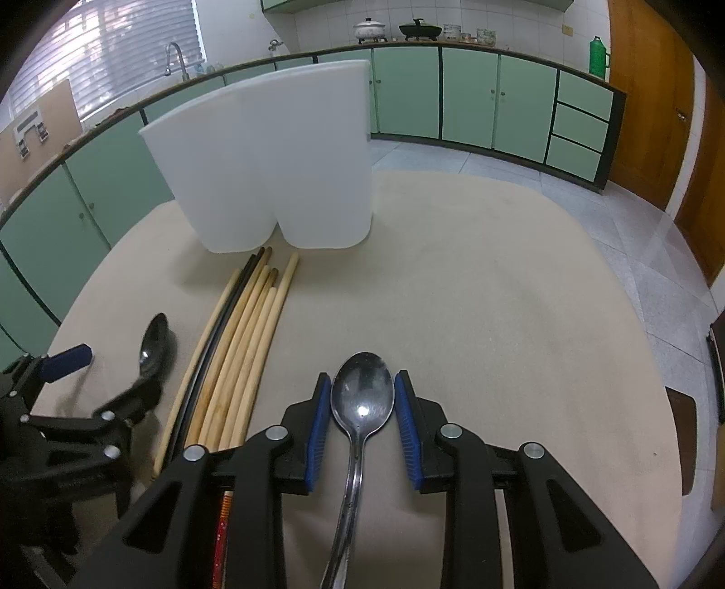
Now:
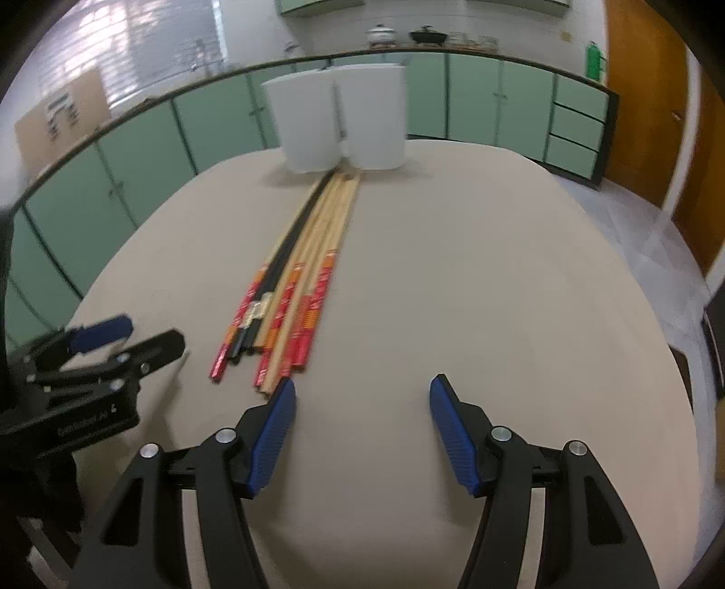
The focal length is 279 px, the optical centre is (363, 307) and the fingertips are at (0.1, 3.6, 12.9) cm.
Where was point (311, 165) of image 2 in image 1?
[231, 243]
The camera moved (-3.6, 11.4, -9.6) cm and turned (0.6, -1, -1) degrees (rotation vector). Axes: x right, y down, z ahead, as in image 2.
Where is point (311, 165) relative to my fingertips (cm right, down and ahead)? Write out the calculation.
Same point in image 1: (231, 243)
Lens distortion: too large to triangulate
Depth ≈ 27.9 cm
Right of the camera ≈ -5.7 cm
Down from the camera ≈ -15.9 cm
Offset = (right, down, depth) - fingertips = (-5.7, -15.9, 27.9) - (0.1, 3.6, 12.9) = (-5.8, -19.5, 15.0) cm
If I closed now, would that point be between the fingertips? no
